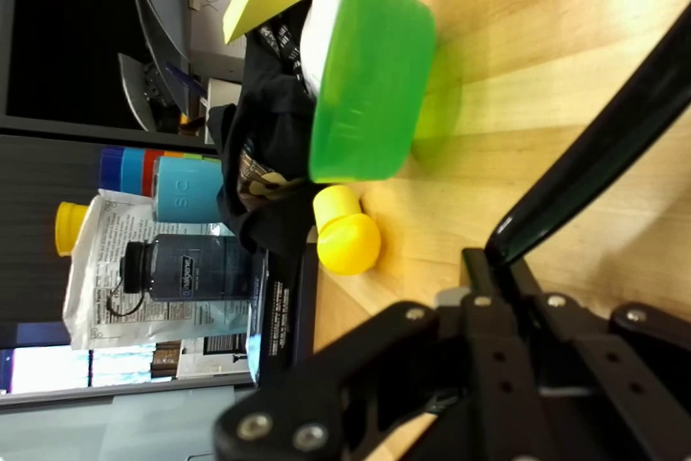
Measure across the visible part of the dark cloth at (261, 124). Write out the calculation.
True size ≈ 22.9 cm
Opposite edges: (251, 31), (276, 253)
Size in pixels = √((276 - 251)² + (253 - 31)²) = 223 px
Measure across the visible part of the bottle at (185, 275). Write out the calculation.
True size ≈ 8.4 cm
Opposite edges: (185, 235), (185, 301)
Size in pixels = 301 - 235 = 66 px
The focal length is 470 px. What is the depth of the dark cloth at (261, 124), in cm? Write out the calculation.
Depth = focal length × true size / size in pixels = 470 × 22.9 / 223 = 48.3 cm
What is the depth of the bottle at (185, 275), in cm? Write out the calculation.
Depth = focal length × true size / size in pixels = 470 × 8.4 / 66 = 59.8 cm
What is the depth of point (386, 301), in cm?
34.0
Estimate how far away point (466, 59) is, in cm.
24.7
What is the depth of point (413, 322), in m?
0.11
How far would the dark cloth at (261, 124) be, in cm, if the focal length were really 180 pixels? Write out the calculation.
Depth = focal length × true size / size in pixels = 180 × 22.9 / 223 = 18.5 cm
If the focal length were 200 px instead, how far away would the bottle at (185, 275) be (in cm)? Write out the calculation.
Depth = focal length × true size / size in pixels = 200 × 8.4 / 66 = 25.5 cm
